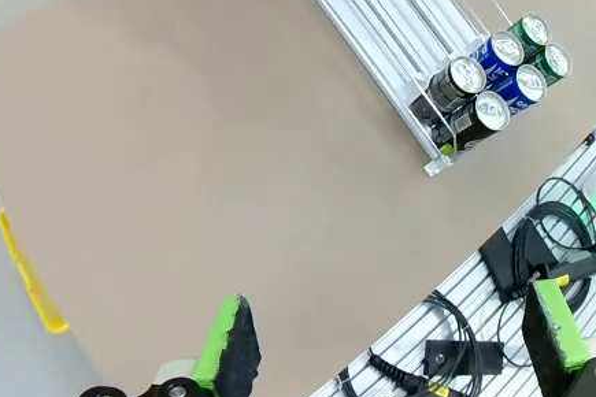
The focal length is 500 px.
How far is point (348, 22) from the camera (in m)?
0.699
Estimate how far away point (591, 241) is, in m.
0.947
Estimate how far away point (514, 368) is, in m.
0.798
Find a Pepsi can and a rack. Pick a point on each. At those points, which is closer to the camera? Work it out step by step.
Pepsi can: at (499, 55), depth ~ 60.8 cm
Rack: at (389, 7), depth ~ 73.9 cm
Compare the depths: 60.8 < 73.9
Closer to the camera: Pepsi can
